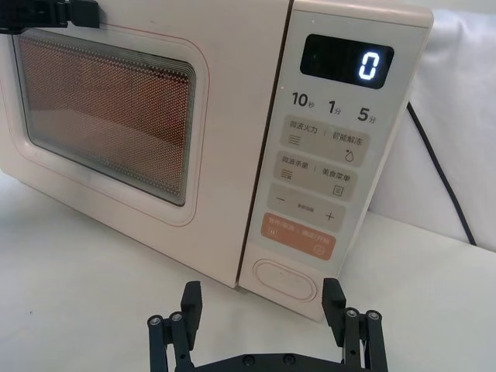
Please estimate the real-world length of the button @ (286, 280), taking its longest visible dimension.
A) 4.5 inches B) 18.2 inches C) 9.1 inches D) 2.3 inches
D
